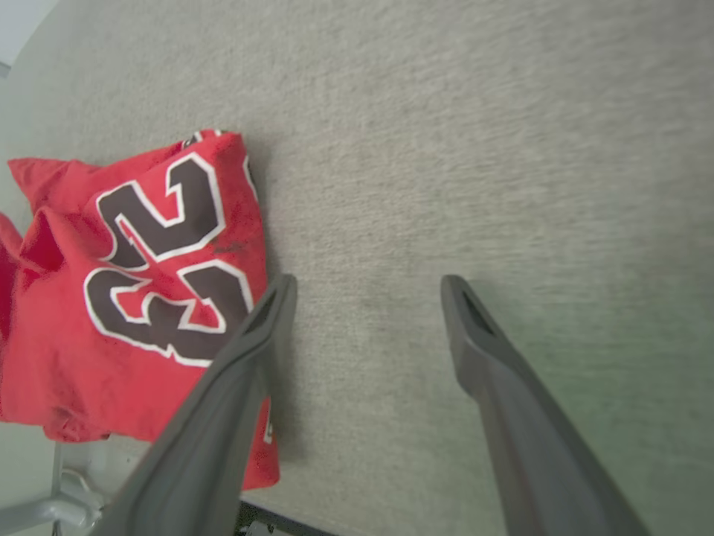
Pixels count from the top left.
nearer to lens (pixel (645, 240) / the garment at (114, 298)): pixel (645, 240)
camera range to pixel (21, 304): 203 mm
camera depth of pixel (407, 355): 128 mm
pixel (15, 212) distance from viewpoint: 325 mm
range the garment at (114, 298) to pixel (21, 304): 101 mm
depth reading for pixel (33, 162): 221 mm
